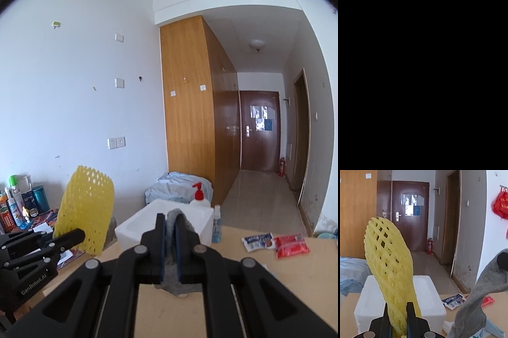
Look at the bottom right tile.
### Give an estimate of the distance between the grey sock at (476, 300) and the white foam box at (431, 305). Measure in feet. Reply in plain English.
The grey sock at (476, 300) and the white foam box at (431, 305) sit about 0.5 ft from each other.

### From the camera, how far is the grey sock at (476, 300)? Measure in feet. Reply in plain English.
The grey sock at (476, 300) has a depth from the camera of 0.5 ft.

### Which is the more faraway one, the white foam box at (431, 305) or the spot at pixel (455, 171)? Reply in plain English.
Given the white foam box at (431, 305) and the spot at pixel (455, 171), the farther one from the lens is the spot at pixel (455, 171).

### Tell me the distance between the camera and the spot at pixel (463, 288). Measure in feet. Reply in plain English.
Measured from the camera, the spot at pixel (463, 288) is 7.1 ft away.

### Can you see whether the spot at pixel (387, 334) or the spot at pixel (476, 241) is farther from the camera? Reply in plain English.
Ranking the spot at pixel (387, 334) and the spot at pixel (476, 241) by depth, the farther comes out as the spot at pixel (476, 241).

